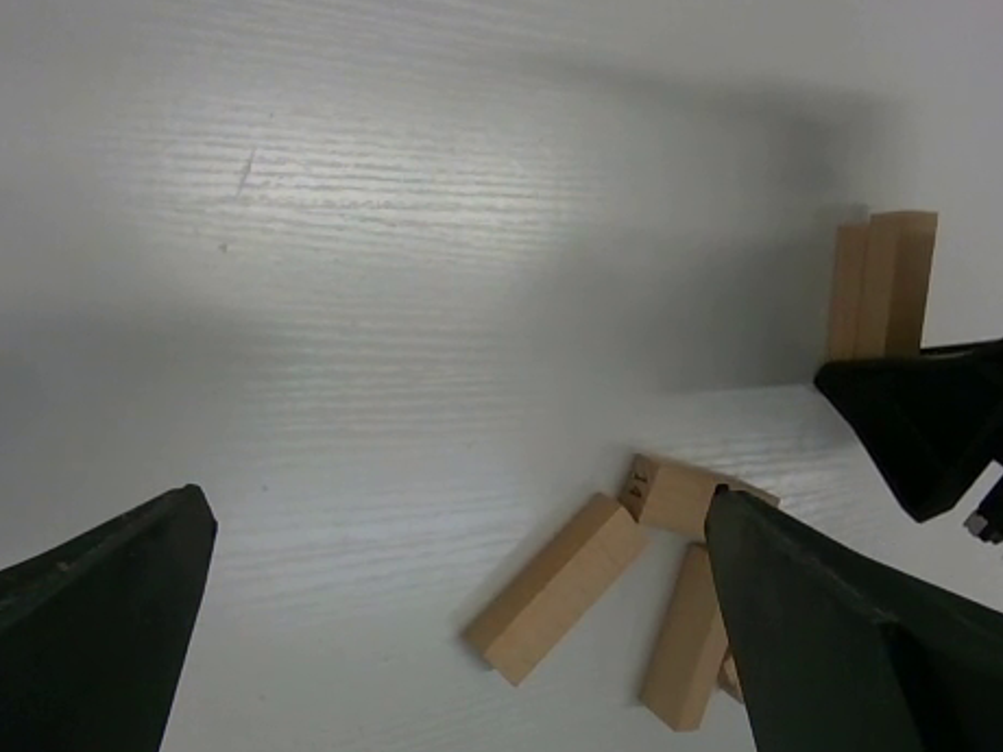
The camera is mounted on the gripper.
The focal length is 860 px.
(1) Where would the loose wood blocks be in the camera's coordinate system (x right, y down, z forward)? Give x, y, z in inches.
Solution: (0.9, 2.7, 12.2)
